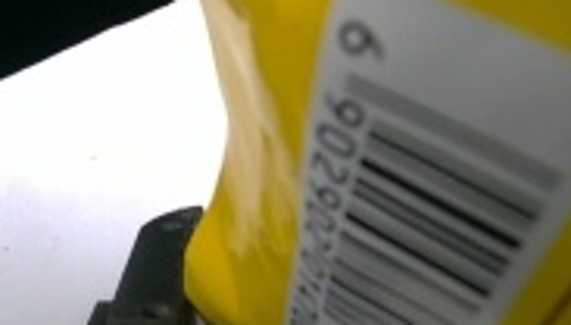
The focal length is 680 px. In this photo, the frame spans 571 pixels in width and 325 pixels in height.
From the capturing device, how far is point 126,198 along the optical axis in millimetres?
303

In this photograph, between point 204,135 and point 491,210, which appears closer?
point 491,210

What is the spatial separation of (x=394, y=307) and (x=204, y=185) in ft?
0.80

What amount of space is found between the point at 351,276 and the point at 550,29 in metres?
0.03

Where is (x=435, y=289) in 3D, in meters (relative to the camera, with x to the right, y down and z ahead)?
(0.013, 0.011, 0.057)

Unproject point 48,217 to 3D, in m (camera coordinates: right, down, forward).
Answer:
(-0.109, 0.025, 0.303)

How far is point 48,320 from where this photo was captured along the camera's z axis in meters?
0.26

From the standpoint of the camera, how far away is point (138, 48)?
1.295 ft

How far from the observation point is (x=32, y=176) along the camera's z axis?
32.7 centimetres

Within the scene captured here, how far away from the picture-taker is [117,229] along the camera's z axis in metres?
0.29

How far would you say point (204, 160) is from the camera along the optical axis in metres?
0.31

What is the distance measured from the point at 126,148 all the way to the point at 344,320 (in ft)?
0.91

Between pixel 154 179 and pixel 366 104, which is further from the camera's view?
pixel 154 179

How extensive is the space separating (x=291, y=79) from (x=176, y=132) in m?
0.28

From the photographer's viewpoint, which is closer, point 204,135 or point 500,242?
point 500,242

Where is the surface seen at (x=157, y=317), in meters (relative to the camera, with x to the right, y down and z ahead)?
(-0.016, 0.020, 0.085)

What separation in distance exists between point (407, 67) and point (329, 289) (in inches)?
1.04

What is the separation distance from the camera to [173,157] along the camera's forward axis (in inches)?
12.53

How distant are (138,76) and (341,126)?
334 millimetres

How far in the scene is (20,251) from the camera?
29.1cm

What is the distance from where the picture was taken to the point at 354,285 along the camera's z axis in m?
0.06
